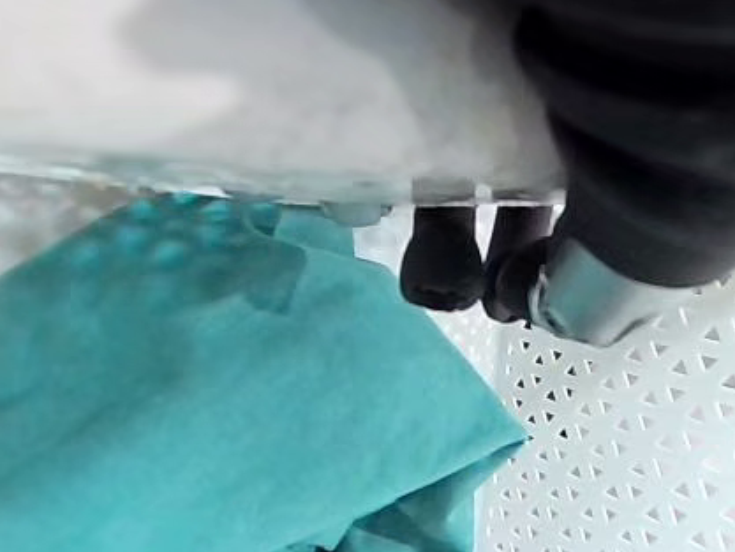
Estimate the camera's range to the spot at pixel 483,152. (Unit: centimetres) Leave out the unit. 6.4
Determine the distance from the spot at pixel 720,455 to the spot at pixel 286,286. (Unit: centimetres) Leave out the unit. 15.5
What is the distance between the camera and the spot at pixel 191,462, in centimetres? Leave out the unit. 13.2
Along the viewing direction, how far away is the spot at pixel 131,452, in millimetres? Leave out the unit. 126
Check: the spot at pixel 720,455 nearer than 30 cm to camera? yes
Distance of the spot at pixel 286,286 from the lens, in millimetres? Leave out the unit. 156
